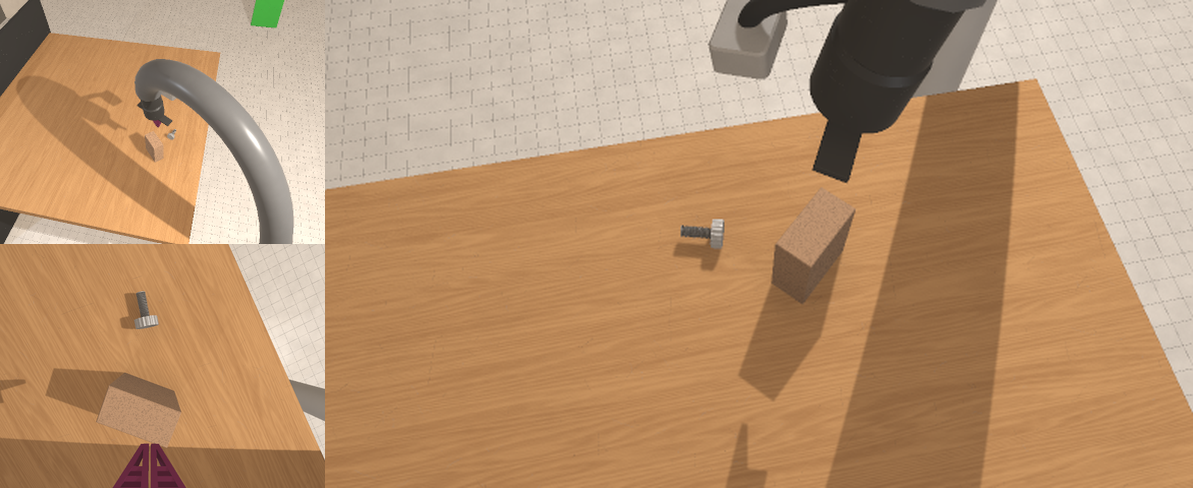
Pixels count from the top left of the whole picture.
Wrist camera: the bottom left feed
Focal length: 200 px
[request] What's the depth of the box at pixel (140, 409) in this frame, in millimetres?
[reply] Roughly 185 millimetres from the viewpoint.
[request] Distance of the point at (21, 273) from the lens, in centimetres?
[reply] I'd say 25.5 centimetres.
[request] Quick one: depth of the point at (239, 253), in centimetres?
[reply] 85.1 centimetres from the camera.
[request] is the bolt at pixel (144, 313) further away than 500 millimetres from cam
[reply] no
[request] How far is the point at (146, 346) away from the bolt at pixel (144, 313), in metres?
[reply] 0.043 metres or so.
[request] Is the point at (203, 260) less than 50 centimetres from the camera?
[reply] yes
